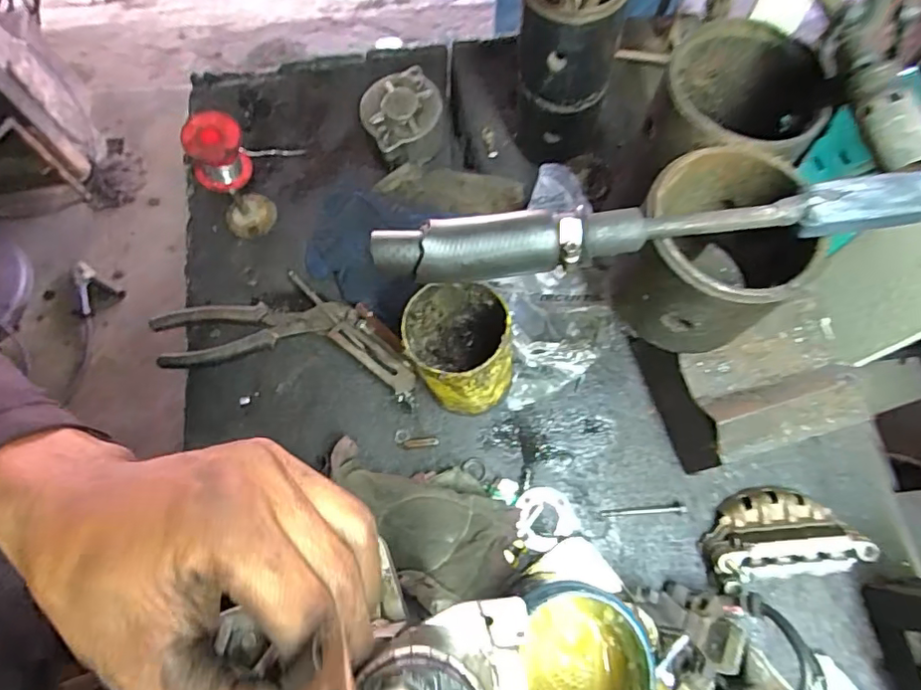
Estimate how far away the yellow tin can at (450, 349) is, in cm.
43.4
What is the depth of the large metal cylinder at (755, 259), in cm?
30.9
